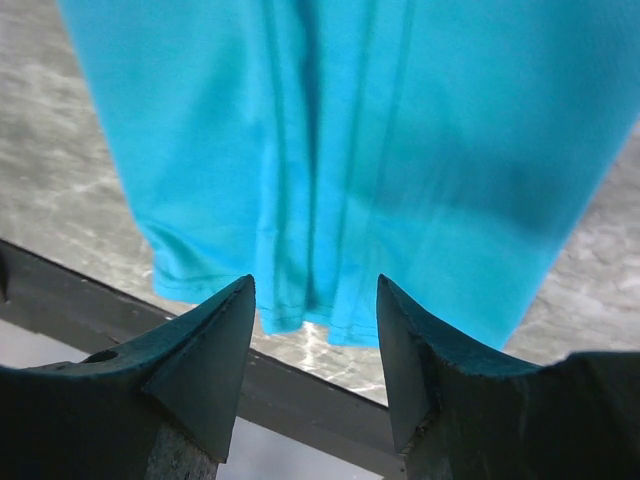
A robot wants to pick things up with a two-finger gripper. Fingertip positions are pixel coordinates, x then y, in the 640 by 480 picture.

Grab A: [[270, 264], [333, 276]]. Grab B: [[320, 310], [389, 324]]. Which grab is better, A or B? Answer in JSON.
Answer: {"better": "B", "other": "misses"}

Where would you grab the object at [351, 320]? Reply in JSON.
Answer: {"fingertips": [[322, 293], [386, 304]]}

